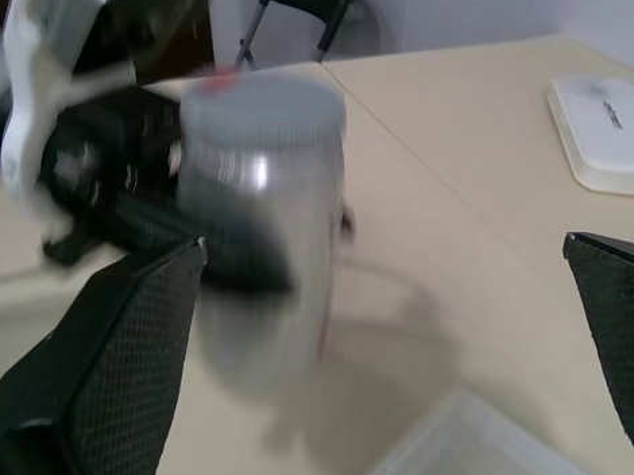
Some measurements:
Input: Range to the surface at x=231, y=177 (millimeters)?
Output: 152 mm
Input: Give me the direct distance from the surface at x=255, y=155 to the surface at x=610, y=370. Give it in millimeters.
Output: 102 mm
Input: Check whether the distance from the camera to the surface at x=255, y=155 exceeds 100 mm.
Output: yes
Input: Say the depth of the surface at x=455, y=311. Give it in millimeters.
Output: 340 mm
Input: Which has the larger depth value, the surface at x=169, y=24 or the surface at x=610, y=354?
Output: the surface at x=169, y=24
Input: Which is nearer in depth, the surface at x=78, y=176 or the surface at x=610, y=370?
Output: the surface at x=610, y=370
